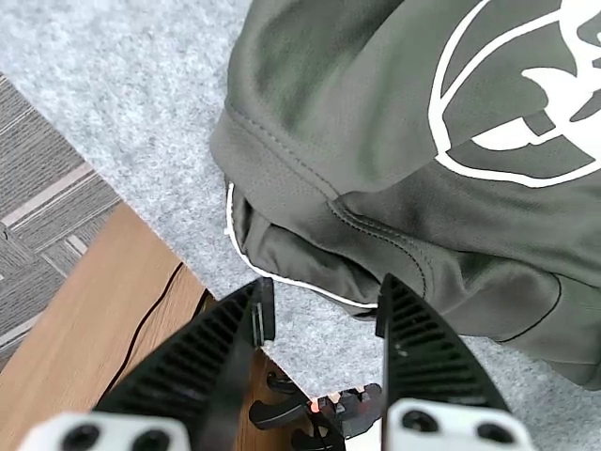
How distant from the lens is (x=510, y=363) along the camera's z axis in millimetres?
244

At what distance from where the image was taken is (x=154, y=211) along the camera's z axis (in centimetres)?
18.4

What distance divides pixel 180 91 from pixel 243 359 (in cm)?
10.2

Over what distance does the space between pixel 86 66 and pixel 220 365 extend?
0.393 feet

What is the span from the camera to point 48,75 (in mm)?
154

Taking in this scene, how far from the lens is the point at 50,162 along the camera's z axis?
100.8cm

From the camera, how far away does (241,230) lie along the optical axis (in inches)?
6.23

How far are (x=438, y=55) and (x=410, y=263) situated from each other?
0.077 meters

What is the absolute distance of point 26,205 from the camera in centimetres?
106.5

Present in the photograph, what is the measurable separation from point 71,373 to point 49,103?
0.351m

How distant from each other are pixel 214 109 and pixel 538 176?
5.33 inches

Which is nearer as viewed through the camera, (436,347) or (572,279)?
(436,347)

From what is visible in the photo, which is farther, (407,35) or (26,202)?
(26,202)

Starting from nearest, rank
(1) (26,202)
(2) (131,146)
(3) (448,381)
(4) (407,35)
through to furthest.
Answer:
(3) (448,381), (4) (407,35), (2) (131,146), (1) (26,202)

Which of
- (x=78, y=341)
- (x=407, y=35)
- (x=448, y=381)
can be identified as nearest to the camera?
(x=448, y=381)

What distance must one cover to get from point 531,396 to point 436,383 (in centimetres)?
22.3

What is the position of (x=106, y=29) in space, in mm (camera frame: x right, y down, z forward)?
(-63, -66, 148)

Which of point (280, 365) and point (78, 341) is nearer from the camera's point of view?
point (280, 365)

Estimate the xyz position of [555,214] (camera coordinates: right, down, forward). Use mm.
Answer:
(116, -3, 187)

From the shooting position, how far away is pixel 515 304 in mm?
199

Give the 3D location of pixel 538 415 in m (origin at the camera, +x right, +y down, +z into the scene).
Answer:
(0.157, 0.122, 0.269)

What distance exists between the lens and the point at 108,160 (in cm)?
17.2

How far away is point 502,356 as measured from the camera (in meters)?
0.241
